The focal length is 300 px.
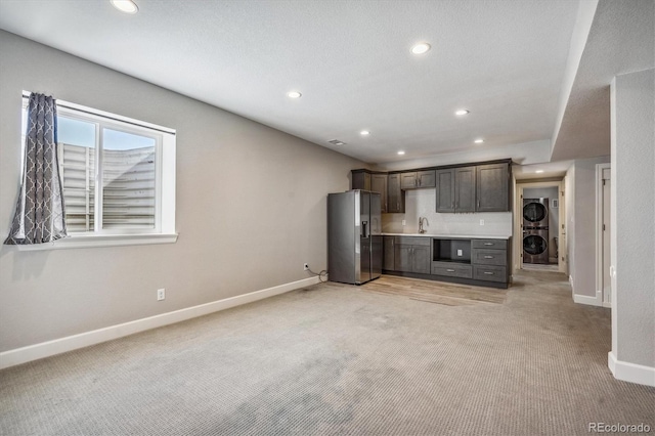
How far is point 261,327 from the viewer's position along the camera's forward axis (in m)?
3.29

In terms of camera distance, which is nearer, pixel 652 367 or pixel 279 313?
pixel 652 367

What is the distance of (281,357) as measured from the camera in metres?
2.56

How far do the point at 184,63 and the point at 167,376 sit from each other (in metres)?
2.62

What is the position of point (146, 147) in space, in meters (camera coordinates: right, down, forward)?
(-2.00, -0.78, 3.37)

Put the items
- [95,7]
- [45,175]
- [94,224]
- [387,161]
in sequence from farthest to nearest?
[387,161]
[94,224]
[45,175]
[95,7]

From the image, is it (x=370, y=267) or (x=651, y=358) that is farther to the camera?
(x=370, y=267)

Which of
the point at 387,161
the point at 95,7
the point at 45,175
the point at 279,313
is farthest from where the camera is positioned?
the point at 387,161

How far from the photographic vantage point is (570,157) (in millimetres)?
4523

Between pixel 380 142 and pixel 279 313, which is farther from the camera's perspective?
pixel 380 142

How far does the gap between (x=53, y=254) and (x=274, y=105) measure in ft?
8.70

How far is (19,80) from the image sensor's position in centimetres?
242

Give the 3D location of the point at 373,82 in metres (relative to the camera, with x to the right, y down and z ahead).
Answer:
(0.47, -1.39, 3.11)

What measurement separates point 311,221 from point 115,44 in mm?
3639

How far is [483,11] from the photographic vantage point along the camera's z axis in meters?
2.04

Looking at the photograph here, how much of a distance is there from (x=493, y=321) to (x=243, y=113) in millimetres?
4014

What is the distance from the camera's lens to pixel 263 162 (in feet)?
14.8

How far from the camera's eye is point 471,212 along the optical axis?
587 centimetres

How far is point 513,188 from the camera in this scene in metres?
5.82

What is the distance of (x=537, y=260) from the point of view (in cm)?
847

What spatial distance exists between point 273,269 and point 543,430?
3647 millimetres

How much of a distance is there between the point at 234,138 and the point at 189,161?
756mm

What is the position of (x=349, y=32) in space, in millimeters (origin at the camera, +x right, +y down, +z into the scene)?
(165, -1392, 2279)
